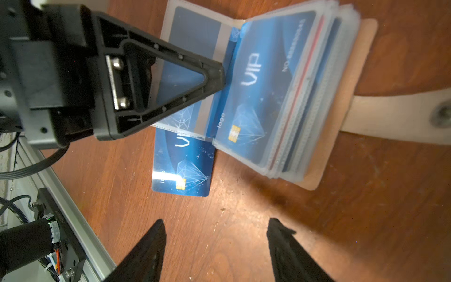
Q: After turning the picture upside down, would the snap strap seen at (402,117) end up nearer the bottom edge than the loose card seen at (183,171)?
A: yes
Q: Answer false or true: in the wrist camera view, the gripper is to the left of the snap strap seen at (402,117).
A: true
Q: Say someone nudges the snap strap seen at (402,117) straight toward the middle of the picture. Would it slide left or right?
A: left
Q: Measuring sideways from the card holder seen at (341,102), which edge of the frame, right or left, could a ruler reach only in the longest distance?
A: left
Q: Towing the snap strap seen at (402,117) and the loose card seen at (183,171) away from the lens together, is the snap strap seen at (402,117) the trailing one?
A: yes
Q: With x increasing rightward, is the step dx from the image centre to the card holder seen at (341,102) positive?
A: yes
